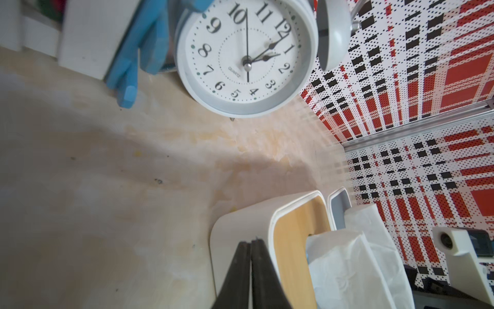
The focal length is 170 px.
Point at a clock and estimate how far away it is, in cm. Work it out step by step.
Position in the image: (246, 45)
Edges: (174, 58), (315, 58)
Apparent size = 315 - 174 = 141 px
Actual size ≈ 9.8 cm
Depth = focal length · actual size / apparent size = 170 · 9.8 / 141 = 11.8 cm
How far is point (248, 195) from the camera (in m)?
0.193
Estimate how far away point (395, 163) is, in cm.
66.2
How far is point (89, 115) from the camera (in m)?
0.102
